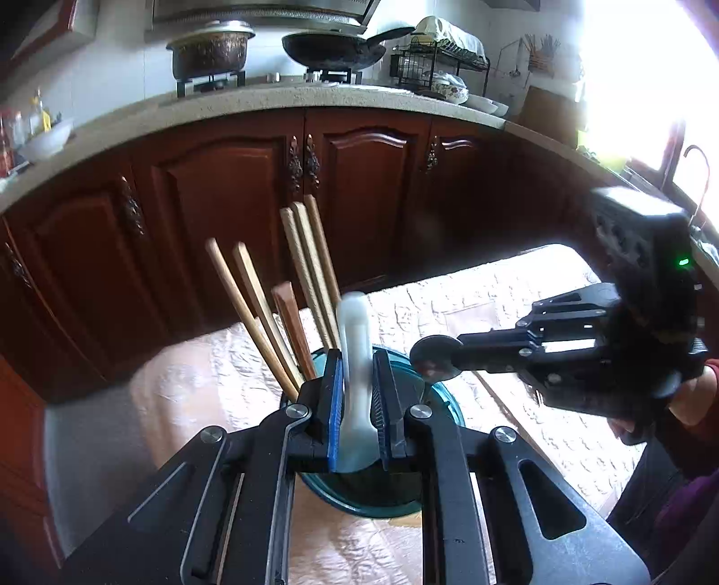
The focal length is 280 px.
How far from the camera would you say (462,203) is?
3.327ft

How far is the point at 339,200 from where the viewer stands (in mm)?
734

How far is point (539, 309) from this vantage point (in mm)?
169

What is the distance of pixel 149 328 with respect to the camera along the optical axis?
0.638m

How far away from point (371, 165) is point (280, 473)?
76.9 centimetres

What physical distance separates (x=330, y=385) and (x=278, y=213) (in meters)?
0.647

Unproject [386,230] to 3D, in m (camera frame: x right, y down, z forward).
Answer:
(0.101, -0.211, 0.899)

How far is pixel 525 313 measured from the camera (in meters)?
0.412

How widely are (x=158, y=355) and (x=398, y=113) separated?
2.480 ft

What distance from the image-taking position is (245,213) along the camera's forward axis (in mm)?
613

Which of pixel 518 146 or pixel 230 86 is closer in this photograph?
pixel 230 86

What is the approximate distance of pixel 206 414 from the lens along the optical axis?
8.86 inches

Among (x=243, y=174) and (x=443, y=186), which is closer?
(x=243, y=174)

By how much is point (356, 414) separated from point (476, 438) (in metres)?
0.056

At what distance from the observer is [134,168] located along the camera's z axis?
1.279ft

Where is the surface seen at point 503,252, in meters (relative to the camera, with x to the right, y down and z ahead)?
(0.642, -0.183, 1.070)

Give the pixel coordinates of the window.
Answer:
(652, 90)

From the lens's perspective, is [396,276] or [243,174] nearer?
[243,174]
